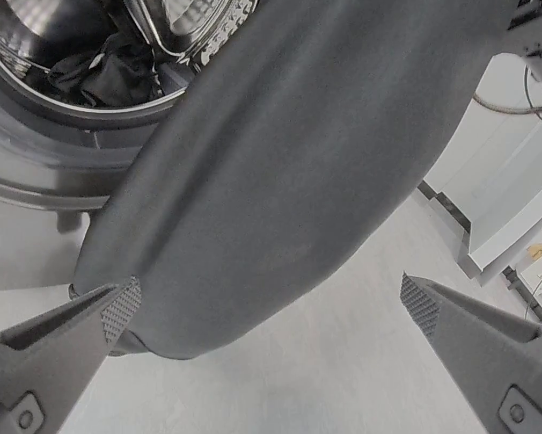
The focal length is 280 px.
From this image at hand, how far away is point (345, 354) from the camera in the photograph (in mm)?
652

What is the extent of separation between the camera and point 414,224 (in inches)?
62.49

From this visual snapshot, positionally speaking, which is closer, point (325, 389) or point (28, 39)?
point (28, 39)

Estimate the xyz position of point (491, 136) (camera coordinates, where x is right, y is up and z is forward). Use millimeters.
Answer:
(1742, 525, 1779)

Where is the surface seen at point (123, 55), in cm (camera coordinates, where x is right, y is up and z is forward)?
(-21.0, 21.5, 31.3)

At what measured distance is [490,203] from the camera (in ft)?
6.538

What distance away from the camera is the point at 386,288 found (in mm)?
969

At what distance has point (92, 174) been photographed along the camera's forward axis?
10.56 inches

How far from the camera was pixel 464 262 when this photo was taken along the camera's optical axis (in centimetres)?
153.6

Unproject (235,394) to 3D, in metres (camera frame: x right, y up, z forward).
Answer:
(-0.056, -0.300, 0.446)

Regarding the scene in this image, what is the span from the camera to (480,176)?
77.09 inches

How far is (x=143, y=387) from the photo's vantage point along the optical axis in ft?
1.207

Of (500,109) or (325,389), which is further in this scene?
(500,109)

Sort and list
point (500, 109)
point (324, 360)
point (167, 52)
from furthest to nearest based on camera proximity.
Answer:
point (500, 109), point (324, 360), point (167, 52)

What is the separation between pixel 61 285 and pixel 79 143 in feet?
0.895

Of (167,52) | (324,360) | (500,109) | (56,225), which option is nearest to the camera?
(56,225)

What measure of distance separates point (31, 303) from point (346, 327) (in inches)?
26.55

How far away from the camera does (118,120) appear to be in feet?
0.969

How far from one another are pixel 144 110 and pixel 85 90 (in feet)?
0.318

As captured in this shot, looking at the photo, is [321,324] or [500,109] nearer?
[321,324]

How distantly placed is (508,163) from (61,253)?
8.669 feet

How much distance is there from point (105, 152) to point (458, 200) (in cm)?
257.4

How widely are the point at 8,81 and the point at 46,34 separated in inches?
10.15
